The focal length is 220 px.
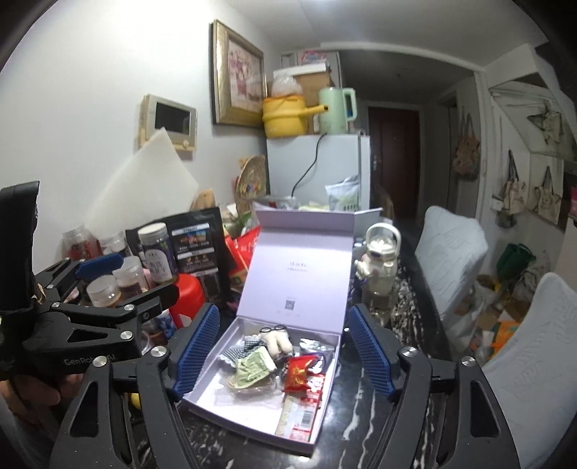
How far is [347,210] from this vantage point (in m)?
0.719

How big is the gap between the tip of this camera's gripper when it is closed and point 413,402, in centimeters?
9.0

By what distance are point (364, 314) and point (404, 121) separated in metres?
4.032

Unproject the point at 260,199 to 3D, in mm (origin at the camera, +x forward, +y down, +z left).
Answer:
(692, -147, 74)

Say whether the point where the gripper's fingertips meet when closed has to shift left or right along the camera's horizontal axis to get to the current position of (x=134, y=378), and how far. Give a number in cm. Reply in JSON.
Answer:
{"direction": "left", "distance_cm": 6.0}

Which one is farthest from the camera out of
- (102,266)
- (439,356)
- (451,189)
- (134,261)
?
(451,189)

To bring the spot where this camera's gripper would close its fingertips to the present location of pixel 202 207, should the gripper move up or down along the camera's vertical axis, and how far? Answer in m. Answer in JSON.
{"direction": "up", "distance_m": 0.124}

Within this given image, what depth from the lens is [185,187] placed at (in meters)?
0.620

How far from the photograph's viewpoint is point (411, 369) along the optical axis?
0.229 ft

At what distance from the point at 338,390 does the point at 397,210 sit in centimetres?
386.2

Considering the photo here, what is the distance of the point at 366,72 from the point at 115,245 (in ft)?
8.445

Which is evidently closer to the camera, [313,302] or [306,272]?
[313,302]

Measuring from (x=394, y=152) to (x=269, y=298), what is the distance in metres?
3.759

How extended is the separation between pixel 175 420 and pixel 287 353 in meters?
0.338

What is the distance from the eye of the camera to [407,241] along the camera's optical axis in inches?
35.22

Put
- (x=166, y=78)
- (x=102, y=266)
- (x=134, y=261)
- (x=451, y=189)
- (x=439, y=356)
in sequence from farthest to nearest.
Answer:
(x=451, y=189) > (x=166, y=78) > (x=439, y=356) > (x=134, y=261) > (x=102, y=266)

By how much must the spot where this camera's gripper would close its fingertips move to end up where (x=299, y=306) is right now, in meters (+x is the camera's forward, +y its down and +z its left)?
(0.302, 0.085, -0.028)

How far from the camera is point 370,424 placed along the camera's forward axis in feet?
0.829

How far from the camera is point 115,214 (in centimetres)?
40.5

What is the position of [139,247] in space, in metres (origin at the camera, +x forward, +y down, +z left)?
(0.430, 0.003, 0.332)

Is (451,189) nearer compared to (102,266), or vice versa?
(102,266)

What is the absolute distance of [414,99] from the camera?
7.868 feet

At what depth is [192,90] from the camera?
1.933ft

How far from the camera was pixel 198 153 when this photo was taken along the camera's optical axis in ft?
2.288

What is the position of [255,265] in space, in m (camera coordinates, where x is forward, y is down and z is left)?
(0.500, 0.045, 0.065)

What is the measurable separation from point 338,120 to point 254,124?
16.36 inches

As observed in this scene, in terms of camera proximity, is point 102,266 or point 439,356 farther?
point 439,356
